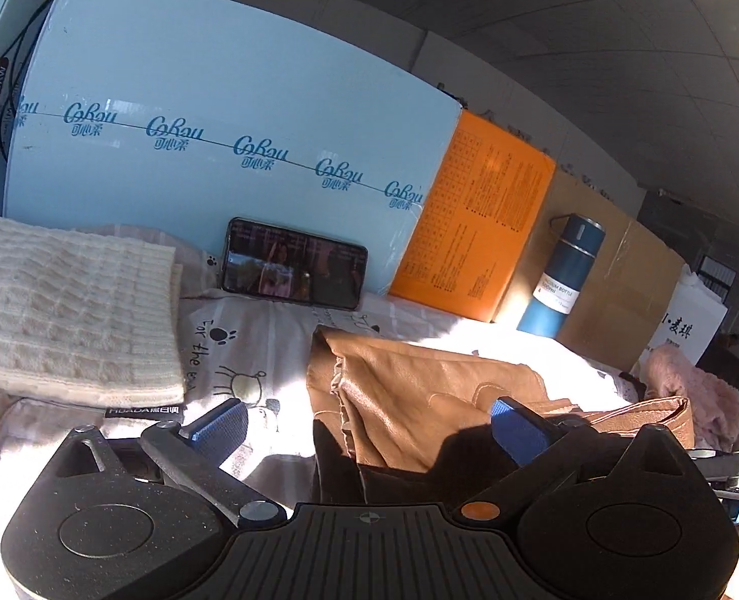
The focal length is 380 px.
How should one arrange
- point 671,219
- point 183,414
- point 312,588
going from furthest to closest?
1. point 671,219
2. point 183,414
3. point 312,588

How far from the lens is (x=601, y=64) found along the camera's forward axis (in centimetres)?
229.6

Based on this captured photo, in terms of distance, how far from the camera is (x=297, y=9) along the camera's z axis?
2.871m

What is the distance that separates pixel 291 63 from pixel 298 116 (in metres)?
0.053

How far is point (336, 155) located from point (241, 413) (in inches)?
11.67

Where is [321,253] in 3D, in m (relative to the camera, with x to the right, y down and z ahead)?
(-0.049, -0.048, 0.386)

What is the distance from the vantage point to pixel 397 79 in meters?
0.343

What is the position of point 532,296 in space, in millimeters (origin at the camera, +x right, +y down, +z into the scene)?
(242, -5, 527)

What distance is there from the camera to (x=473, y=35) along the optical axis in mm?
2961

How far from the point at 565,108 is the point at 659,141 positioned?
1232mm

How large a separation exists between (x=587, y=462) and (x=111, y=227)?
0.367m

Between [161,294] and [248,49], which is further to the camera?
[248,49]

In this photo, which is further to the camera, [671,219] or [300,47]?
[671,219]

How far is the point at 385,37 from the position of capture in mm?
3226

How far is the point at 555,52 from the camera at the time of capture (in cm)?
256.1

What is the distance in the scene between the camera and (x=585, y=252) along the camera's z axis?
1.528 feet

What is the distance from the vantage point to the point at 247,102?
293mm
